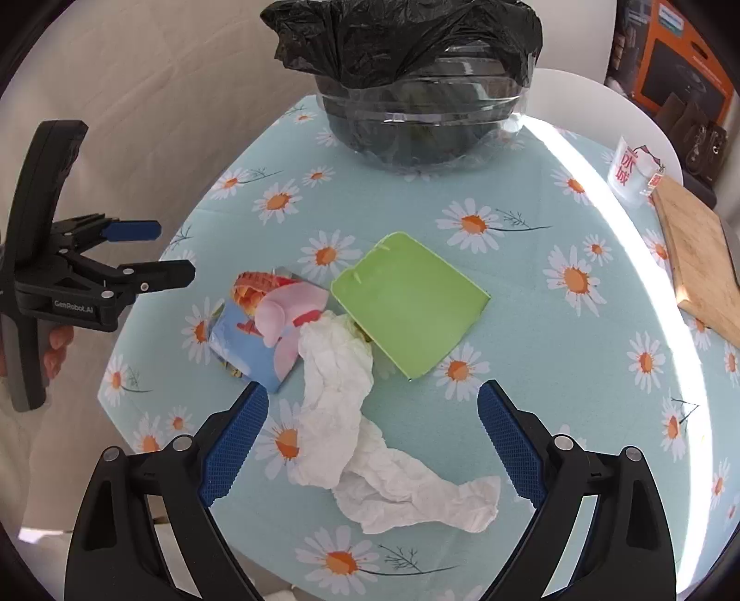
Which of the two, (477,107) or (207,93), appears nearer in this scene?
(477,107)

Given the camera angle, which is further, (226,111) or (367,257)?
(226,111)

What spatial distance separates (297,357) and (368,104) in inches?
8.16

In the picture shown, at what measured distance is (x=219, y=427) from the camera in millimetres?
77

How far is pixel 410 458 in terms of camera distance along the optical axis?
0.520ft

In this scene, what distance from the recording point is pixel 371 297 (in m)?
0.187

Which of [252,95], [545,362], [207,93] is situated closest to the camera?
[545,362]

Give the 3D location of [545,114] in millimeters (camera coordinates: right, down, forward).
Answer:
(299, -329, 331)

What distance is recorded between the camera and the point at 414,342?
17.8cm

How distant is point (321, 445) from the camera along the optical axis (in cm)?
14.0

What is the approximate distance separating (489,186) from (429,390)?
207 millimetres

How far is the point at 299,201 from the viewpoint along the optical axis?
27.8 centimetres

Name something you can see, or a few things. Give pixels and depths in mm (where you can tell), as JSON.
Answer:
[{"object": "crumpled white tissue", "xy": [365, 425], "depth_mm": 161}, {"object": "green plastic scoop", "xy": [412, 300], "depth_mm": 188}, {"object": "daisy tablecloth", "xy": [532, 323], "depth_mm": 189}, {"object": "wooden cutting board", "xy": [699, 258]}]

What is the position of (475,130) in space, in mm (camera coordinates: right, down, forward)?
(96, -160, 208)

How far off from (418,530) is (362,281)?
0.573 ft

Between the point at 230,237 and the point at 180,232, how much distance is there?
10.0cm

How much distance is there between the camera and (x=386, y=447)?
0.155 metres

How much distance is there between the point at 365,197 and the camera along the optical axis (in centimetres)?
26.5
